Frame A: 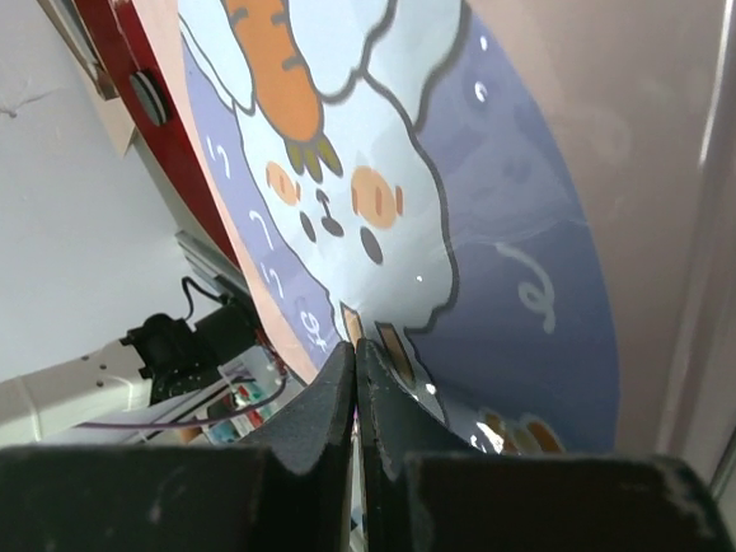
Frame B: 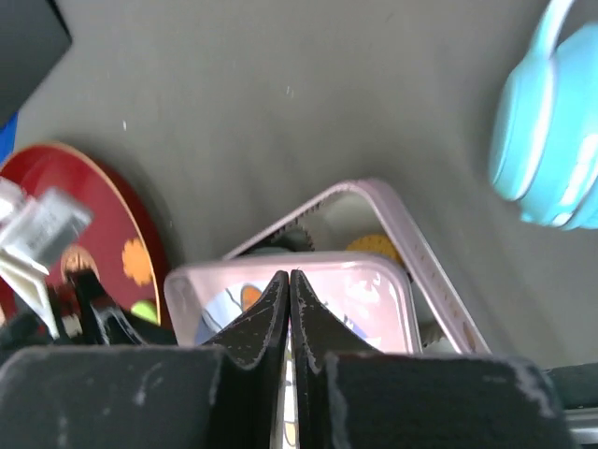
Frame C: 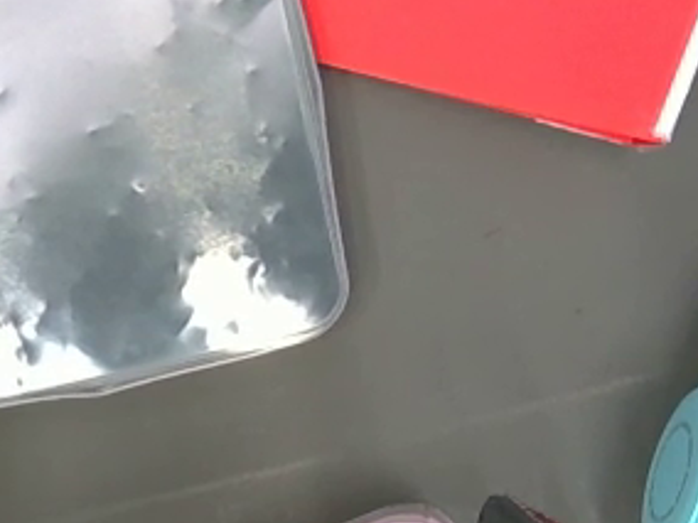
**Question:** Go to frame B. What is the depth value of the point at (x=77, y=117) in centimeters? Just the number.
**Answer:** 38.4

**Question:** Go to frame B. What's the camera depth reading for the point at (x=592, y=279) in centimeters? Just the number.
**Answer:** 21.1

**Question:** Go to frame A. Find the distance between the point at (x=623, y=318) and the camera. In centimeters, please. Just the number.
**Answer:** 6.3

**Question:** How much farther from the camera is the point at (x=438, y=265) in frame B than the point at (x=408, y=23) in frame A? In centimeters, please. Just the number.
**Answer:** 17.4

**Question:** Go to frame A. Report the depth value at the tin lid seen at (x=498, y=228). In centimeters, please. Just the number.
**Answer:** 7.4

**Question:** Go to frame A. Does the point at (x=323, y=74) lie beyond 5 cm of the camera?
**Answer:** Yes.

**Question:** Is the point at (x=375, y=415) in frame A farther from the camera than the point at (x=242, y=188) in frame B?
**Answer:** No.

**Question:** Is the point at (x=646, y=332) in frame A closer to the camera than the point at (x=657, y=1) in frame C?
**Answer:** Yes.

